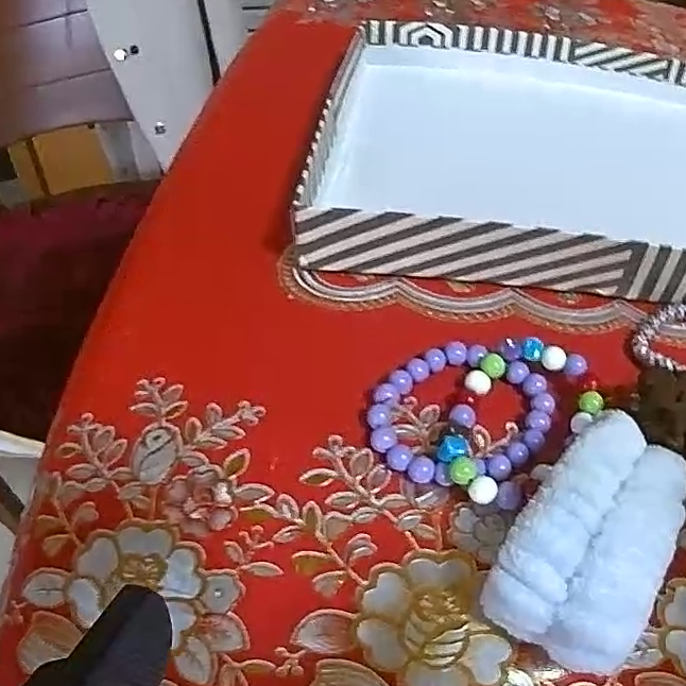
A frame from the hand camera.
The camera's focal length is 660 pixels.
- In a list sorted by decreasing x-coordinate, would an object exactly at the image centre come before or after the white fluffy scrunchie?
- After
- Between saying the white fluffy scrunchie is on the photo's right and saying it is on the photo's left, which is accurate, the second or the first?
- The first
